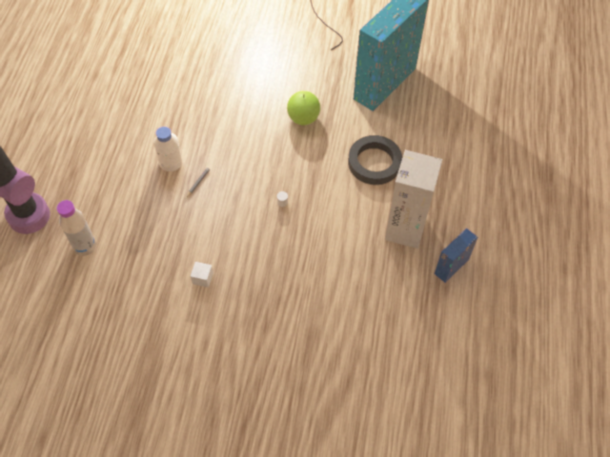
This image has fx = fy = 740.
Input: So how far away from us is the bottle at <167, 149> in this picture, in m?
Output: 1.5
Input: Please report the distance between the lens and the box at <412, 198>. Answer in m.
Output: 1.3
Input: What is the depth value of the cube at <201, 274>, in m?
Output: 1.4
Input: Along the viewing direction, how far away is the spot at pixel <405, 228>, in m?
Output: 1.4
